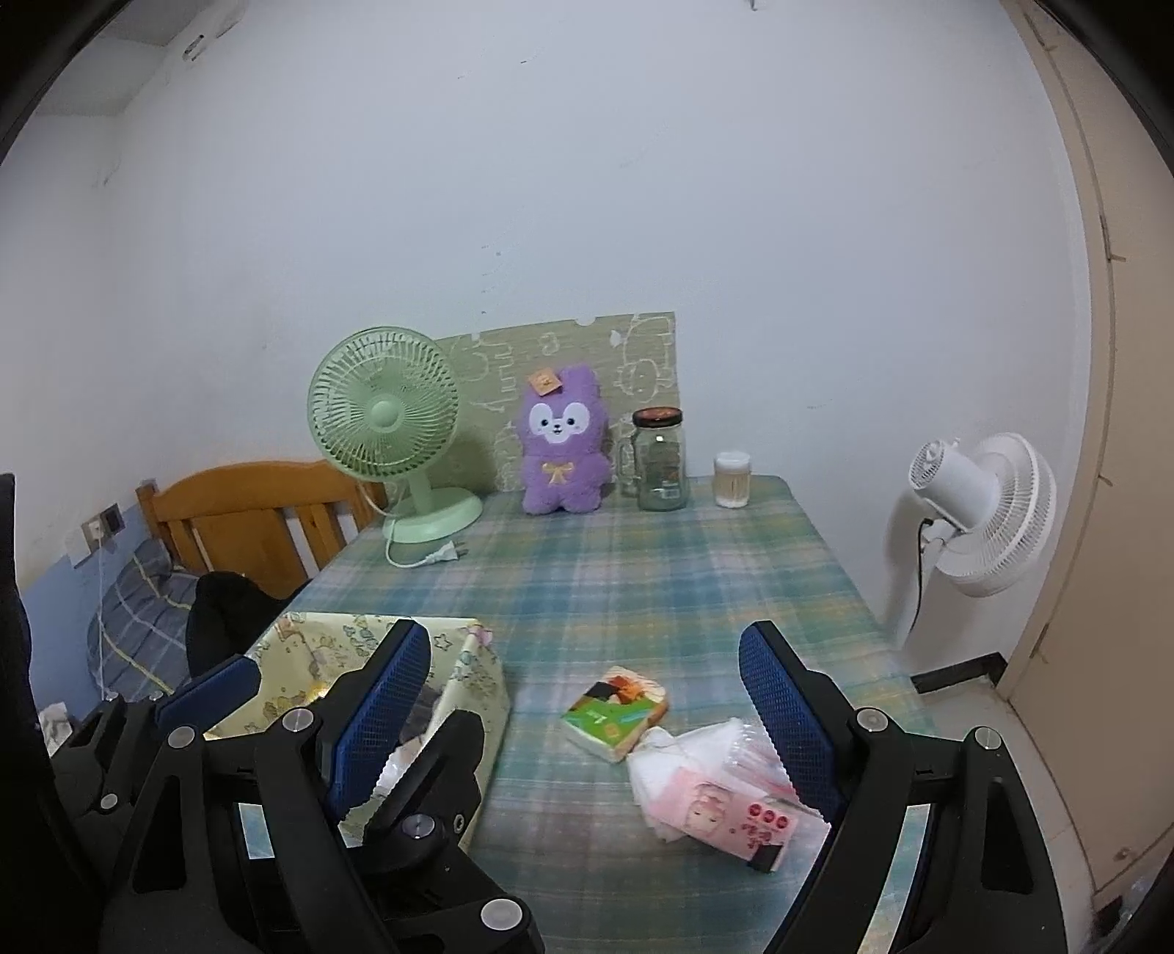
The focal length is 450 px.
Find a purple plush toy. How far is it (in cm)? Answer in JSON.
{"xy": [564, 425], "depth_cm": 65.1}
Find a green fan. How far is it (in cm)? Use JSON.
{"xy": [385, 398], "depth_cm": 52.5}
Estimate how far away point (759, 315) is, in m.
0.627
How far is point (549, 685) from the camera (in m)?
0.371
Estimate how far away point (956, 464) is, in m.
0.507
